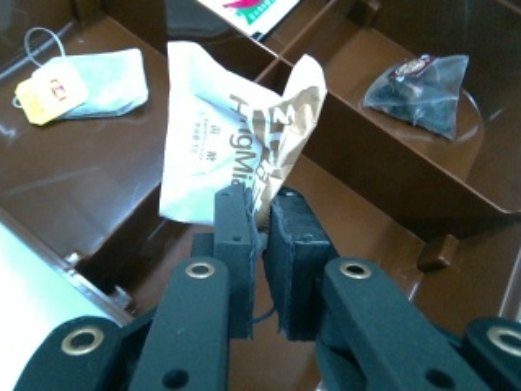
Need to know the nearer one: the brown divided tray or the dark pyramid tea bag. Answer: brown divided tray
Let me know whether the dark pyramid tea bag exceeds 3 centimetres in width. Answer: yes
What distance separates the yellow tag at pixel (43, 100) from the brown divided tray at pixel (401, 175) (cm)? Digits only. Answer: 18.2
